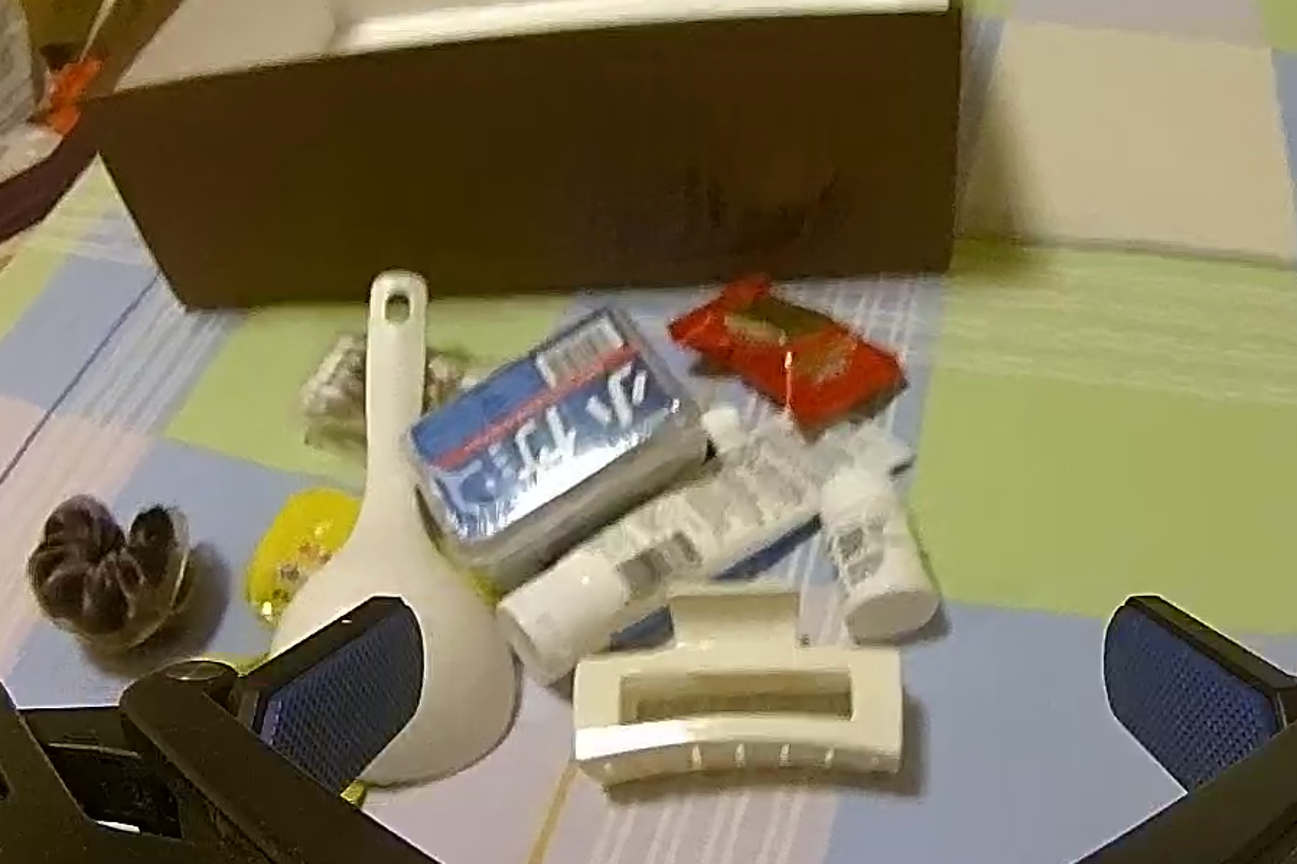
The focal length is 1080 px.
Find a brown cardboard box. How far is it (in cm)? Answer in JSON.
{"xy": [664, 41], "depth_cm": 34.3}
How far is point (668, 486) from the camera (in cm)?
33.1
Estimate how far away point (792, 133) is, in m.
0.368
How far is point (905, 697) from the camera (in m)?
0.292
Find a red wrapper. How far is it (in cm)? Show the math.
Pixel: (792, 354)
Endpoints: (711, 300), (871, 406)
Size in pixels = sqrt((871 - 711)**2 + (406 - 300)**2) = 192 px
Actual size ~ 6.8 cm
Distance = focal length * actual size / size in pixels = 1080 * 6.8 / 192 = 38.2 cm
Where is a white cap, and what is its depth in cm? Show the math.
Pixel: (559, 613)
Endpoints: (514, 652), (621, 573)
Size in pixels = sqrt((621 - 514)**2 + (652 - 573)**2) = 133 px
Actual size ~ 3.8 cm
Distance = focal length * actual size / size in pixels = 1080 * 3.8 / 133 = 30.9 cm
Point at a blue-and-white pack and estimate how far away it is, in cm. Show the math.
Pixel: (576, 432)
Endpoints: (436, 522), (671, 368)
Size in pixels = sqrt((671 - 436)**2 + (522 - 368)**2) = 281 px
Actual size ~ 8.6 cm
Distance = focal length * actual size / size in pixels = 1080 * 8.6 / 281 = 33.1 cm
